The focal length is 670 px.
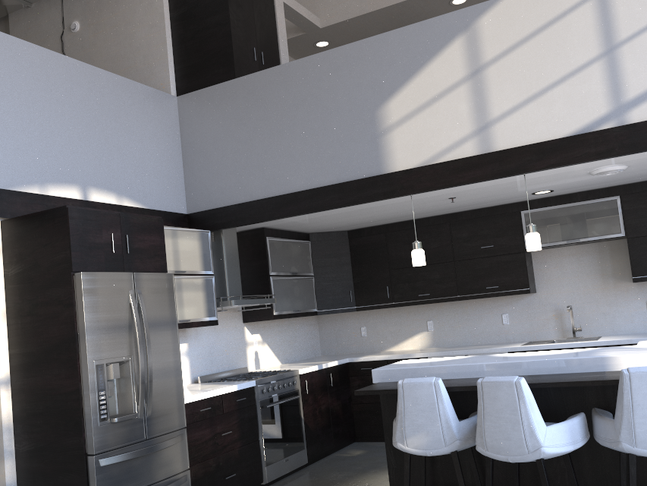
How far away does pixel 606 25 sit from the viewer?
4551 millimetres

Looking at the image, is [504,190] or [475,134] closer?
[475,134]

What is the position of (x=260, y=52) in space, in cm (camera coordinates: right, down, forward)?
(-60, -182, 645)

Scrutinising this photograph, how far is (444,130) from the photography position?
5.03 metres

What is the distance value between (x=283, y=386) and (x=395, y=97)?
2641mm

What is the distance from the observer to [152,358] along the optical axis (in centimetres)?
445

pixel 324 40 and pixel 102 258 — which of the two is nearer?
pixel 102 258

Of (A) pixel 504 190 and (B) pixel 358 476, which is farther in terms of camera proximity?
(A) pixel 504 190

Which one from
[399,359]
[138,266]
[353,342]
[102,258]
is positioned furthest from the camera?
[353,342]

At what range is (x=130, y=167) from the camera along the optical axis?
5.53 metres

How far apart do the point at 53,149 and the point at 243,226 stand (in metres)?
2.07

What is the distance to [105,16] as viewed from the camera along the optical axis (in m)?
6.65

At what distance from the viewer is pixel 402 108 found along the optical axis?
5193 mm

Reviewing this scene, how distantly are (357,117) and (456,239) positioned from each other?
2.19 metres

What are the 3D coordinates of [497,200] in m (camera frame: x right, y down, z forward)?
(1.68, -0.40, 6.51)

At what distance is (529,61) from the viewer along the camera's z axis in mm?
4771

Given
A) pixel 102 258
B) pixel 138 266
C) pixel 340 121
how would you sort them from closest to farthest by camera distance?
pixel 102 258, pixel 138 266, pixel 340 121

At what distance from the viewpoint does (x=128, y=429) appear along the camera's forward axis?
4.18 meters

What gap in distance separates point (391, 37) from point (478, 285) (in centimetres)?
278

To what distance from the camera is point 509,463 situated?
413 centimetres

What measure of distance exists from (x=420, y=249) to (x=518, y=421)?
192 cm

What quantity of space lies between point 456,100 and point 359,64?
88 cm

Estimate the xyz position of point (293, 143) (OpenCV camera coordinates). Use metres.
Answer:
(-0.25, -0.82, 5.62)
